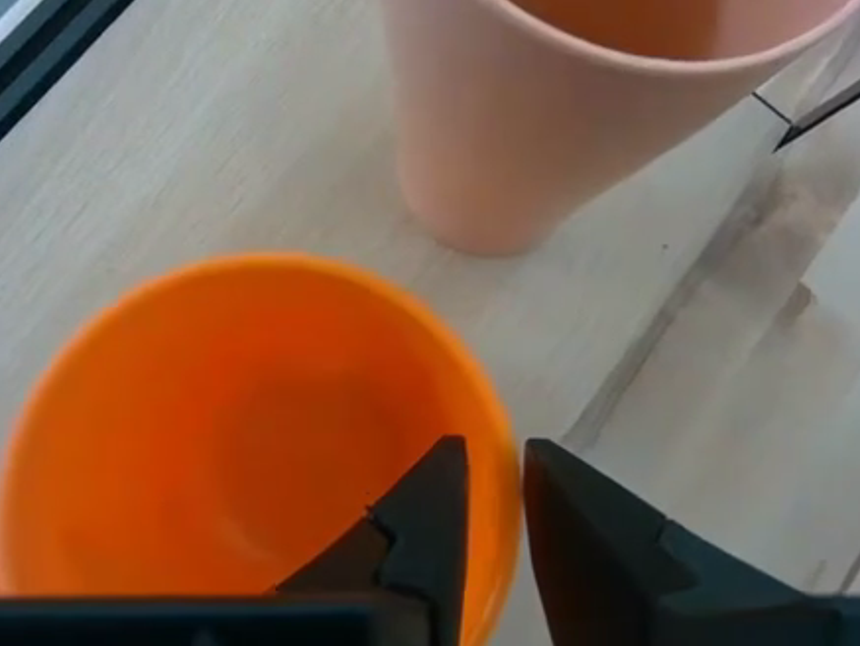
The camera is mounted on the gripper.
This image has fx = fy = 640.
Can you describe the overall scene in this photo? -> A robot's wrist camera looks down at two cups on a pale, wood-grained surface. One cup is bright orange and sits at the lower left, while the other is pale pink and stands near the top. The dark jaws of a gripper reach in from the bottom edge.
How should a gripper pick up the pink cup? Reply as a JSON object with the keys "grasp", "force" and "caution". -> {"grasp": "pinch the rim with one jaw inside and one outside", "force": "gentle", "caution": "avoid knocking the neighbouring cup"}
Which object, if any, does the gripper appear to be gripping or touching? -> Apparently the orange cup's rim
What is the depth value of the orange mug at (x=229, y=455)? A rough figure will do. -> 15 centimetres
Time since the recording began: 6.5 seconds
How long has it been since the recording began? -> 6.5 seconds
